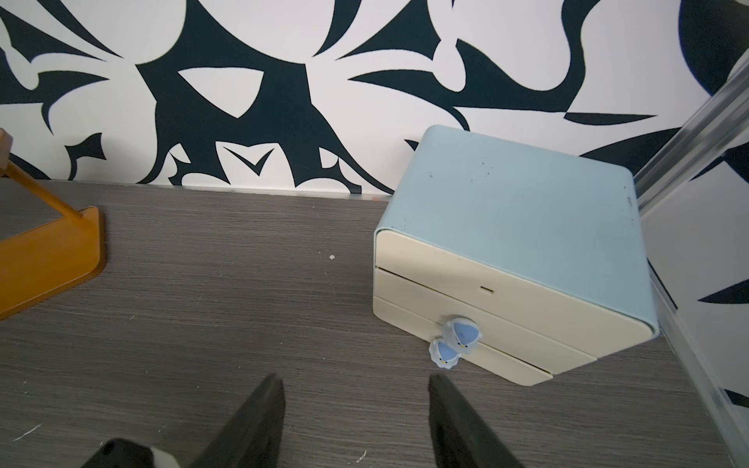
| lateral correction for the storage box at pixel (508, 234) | Right. |
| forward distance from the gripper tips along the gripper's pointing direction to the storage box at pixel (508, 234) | 0.10 metres. |
